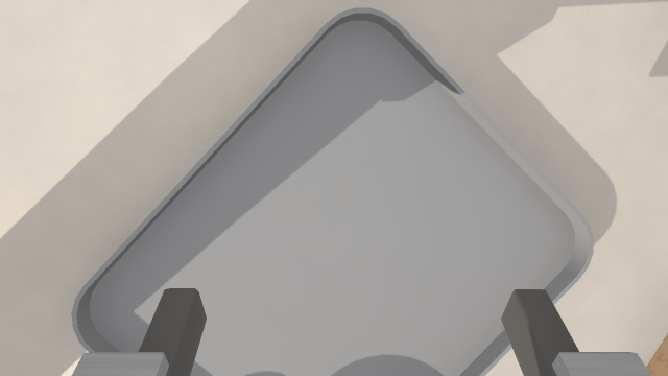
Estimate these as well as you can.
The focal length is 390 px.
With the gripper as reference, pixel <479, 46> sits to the right.
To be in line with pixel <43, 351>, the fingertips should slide 158 mm left.
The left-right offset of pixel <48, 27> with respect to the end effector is 142 mm left.
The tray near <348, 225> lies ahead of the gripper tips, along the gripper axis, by 64 mm.
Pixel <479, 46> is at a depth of 201 mm.
